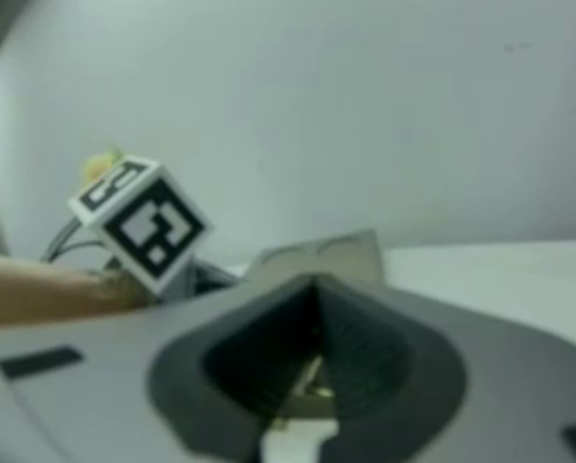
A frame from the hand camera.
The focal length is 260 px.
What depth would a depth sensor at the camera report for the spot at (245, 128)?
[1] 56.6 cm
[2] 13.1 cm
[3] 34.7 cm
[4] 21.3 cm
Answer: 1
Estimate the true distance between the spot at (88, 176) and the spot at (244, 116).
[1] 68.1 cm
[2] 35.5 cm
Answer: 2
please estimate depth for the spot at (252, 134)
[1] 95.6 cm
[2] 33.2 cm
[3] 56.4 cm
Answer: 3
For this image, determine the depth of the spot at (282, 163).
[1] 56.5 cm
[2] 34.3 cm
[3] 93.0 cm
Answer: 1
